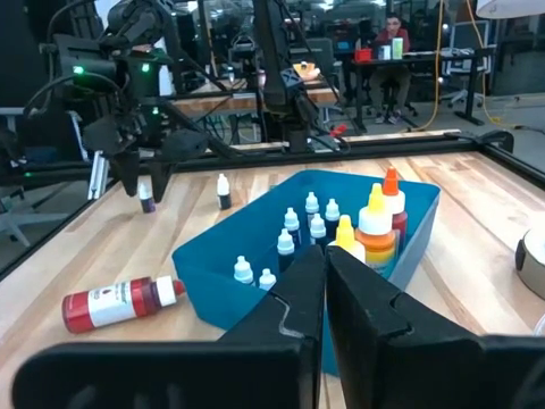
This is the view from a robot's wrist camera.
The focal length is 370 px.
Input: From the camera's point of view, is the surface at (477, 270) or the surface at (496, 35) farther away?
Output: surface at (496, 35)
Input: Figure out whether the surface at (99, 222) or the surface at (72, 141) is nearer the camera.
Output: surface at (99, 222)
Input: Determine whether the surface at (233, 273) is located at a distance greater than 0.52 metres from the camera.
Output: no
